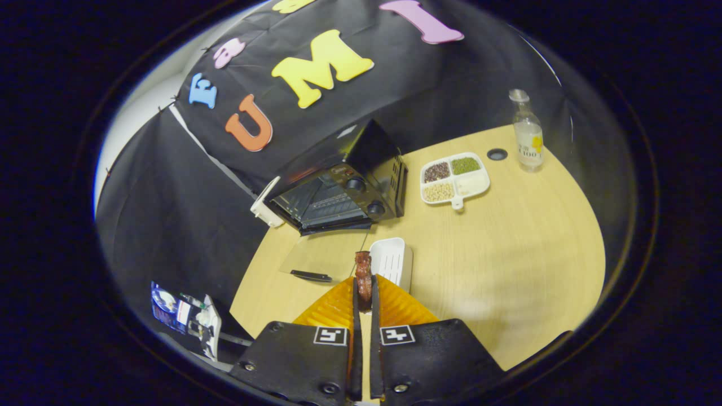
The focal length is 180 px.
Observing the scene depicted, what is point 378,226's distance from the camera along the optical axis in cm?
42.9

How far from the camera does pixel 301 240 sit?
566 millimetres

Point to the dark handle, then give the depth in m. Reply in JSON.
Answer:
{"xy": [311, 276], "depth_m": 0.366}

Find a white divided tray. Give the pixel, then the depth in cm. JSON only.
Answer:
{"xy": [454, 179], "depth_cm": 36.8}

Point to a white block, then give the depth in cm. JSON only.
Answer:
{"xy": [262, 209], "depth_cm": 69.9}

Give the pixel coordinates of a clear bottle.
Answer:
(528, 132)

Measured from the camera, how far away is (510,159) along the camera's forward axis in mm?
320

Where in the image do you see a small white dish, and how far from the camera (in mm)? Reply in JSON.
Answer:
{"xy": [389, 261], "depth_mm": 316}

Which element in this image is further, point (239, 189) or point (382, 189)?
point (239, 189)

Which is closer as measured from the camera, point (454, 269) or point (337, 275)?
point (454, 269)

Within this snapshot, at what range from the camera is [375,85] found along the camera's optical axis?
1.544ft

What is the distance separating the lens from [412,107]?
0.505m

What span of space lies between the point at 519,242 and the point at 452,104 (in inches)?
20.46

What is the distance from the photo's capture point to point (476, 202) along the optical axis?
0.318m

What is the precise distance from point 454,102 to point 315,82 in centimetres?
49.2

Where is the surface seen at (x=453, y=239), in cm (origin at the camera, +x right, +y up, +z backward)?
(15.5, -6.0, -29.7)

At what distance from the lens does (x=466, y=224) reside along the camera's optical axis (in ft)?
0.991

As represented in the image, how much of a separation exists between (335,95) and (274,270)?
2.394ft

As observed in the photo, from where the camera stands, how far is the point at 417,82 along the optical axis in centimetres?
42.9

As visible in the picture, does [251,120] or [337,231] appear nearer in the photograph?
[337,231]

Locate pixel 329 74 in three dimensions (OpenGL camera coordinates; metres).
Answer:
(-0.128, 0.548, -0.466)

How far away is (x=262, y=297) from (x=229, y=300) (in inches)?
22.64

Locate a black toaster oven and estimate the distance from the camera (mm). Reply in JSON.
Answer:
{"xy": [344, 180], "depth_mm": 323}
